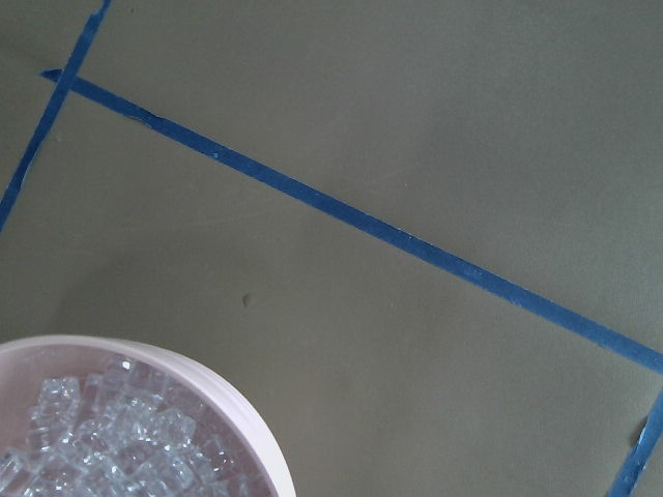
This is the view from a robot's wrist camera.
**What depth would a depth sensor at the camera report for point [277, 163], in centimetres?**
28.9 centimetres

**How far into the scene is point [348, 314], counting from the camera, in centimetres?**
28.0 centimetres

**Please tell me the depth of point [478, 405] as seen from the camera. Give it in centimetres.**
26.9 centimetres

